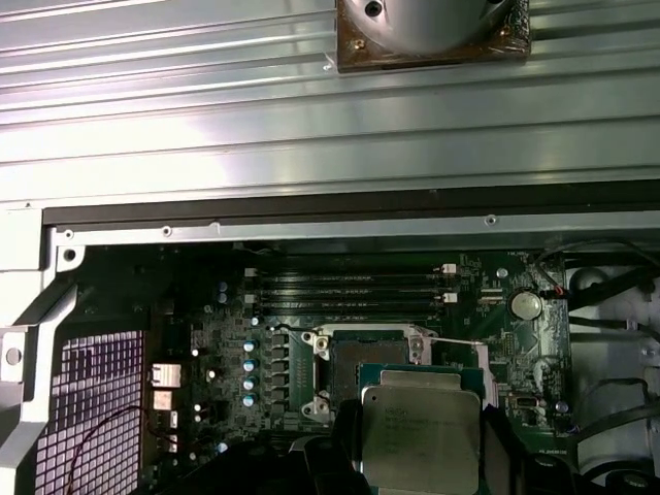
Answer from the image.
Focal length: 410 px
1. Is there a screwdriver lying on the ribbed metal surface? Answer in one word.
No
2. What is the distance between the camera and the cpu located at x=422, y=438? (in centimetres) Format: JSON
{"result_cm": 14.1}
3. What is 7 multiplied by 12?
It is 84
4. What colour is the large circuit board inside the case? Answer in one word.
Green
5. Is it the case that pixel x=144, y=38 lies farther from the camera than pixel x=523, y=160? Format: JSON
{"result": true}
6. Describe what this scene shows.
A gripper holds a square processor chip with a metal lid above an open computer case. Inside the case is a circuit board with an empty processor socket, memory slots and various small components. A ribbed metal surface fills the area beyond the case, with a round metallic part on a brown square base at the top edge.
